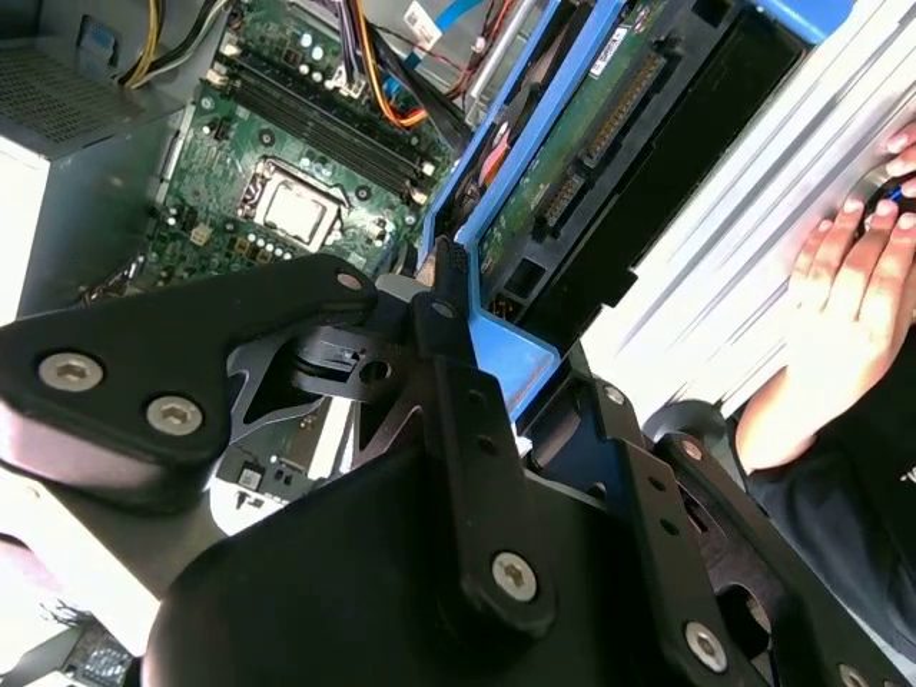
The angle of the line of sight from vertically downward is 32 degrees.
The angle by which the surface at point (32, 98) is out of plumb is 1 degree.
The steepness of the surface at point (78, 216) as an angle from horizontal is 89 degrees.
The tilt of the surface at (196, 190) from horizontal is 4 degrees.
